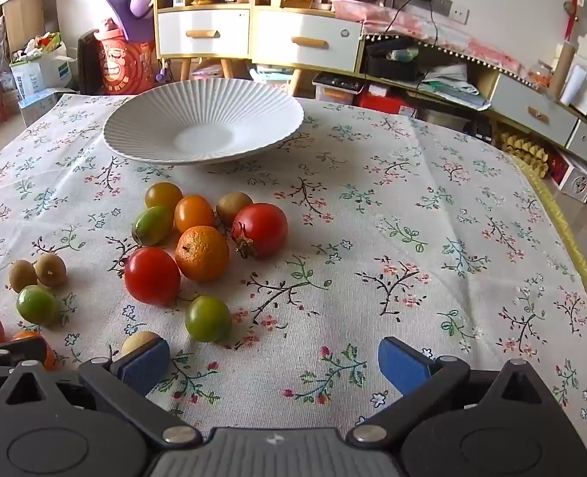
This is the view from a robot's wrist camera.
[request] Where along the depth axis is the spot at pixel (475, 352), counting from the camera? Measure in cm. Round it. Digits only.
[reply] 19
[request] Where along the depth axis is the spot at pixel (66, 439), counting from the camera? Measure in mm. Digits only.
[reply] 41
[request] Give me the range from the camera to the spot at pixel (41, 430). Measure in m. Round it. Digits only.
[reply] 0.04
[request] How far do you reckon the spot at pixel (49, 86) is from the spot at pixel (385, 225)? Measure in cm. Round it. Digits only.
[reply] 167
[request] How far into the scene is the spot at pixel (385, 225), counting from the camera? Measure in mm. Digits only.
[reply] 267
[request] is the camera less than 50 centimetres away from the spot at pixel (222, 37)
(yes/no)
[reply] no
